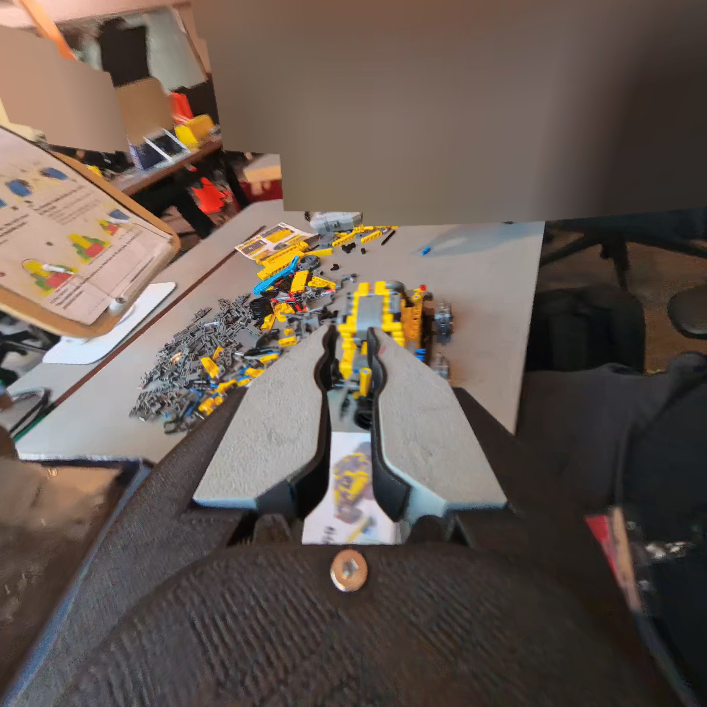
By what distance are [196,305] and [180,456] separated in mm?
547

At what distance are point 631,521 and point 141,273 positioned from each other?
0.686m

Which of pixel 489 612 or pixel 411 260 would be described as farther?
pixel 411 260

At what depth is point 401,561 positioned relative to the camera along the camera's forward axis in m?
0.050

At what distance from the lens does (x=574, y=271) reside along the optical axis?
1309mm

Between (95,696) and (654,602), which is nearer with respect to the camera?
(95,696)

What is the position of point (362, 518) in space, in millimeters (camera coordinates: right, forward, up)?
(7, 236, -128)

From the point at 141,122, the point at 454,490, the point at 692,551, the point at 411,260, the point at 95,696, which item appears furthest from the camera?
the point at 141,122

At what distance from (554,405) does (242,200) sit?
2749 mm

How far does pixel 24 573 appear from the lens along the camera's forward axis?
0.707ft

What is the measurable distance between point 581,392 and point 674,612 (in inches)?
8.61

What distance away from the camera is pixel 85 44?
4.329m

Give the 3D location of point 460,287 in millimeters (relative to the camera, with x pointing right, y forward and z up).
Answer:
(138, 397, 85)

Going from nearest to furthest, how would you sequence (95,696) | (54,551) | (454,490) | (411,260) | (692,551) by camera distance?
1. (95,696)
2. (454,490)
3. (692,551)
4. (54,551)
5. (411,260)

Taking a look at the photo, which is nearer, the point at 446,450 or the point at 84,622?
the point at 84,622

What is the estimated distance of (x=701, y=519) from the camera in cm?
19.9

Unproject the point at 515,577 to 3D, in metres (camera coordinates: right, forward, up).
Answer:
(0.026, 0.049, -0.036)

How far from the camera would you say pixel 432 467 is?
0.230 feet

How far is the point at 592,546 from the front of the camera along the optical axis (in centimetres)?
5.6

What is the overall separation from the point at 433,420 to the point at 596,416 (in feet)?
1.163

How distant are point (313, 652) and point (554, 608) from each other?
36 millimetres

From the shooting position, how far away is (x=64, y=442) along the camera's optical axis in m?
0.386

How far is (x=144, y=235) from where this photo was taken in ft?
1.872
